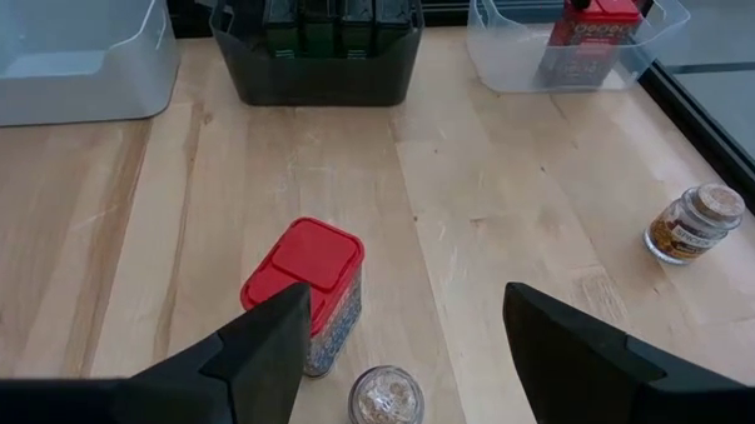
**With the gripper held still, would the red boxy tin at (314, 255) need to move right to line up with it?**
yep

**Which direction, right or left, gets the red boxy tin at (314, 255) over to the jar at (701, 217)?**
right

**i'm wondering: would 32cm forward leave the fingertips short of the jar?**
nope

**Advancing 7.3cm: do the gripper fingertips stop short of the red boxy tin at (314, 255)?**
yep

